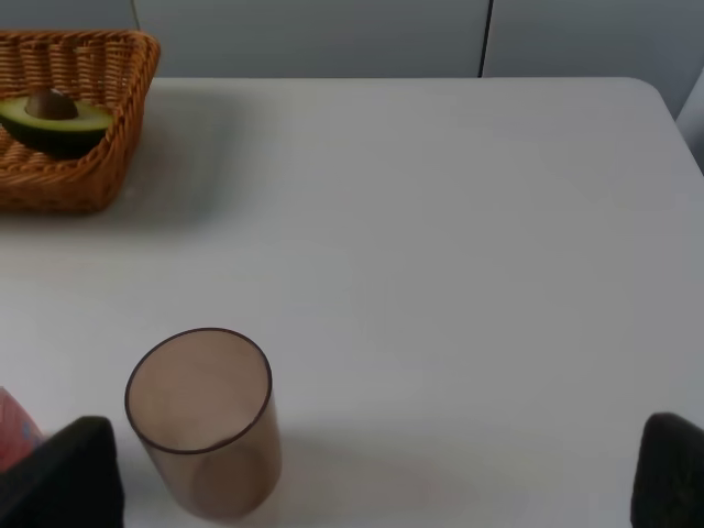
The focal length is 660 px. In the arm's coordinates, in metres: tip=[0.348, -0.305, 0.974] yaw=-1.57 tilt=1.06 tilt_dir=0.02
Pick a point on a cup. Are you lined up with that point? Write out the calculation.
Cup: at (204, 424)
Going straight down, the gripper lands: below the image
Error right in the image ~ -0.095 m
Error up in the image ~ 0.113 m
Image right, in the arm's axes = (cos(yaw), sin(yaw)) = (cos(-1.57), sin(-1.57)) = (0.001, -1.000)
Image up, in the arm's axes = (-sin(yaw), cos(yaw)) = (1.000, 0.001)
Move = error right * image right + error up * image up = -0.095 * (0.001, -1.000) + 0.113 * (1.000, 0.001) = (0.113, 0.095) m
Goal = tip + move = (0.348, -0.305) + (0.113, 0.095) = (0.461, -0.210) m
Length of the move = sqrt(0.113**2 + 0.095**2) = 0.148 m
Lined up (within 0.02 m)? 0.148 >= 0.02, so no
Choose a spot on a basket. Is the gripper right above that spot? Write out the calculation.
Basket: at (110, 165)
Going straight down, the gripper lands: below the image
Error right in the image ~ -0.186 m
Error up in the image ~ 0.310 m
Image right, in the arm's axes = (cos(yaw), sin(yaw)) = (cos(-1.57), sin(-1.57)) = (0.001, -1.000)
Image up, in the arm's axes = (-sin(yaw), cos(yaw)) = (1.000, 0.001)
Move = error right * image right + error up * image up = -0.186 * (0.001, -1.000) + 0.310 * (1.000, 0.001) = (0.310, 0.186) m
Goal = tip + move = (0.348, -0.305) + (0.310, 0.186) = (0.658, -0.119) m
Length of the move = sqrt(0.310**2 + 0.186**2) = 0.362 m
Lined up (within 0.02 m)? 0.362 >= 0.02, so no
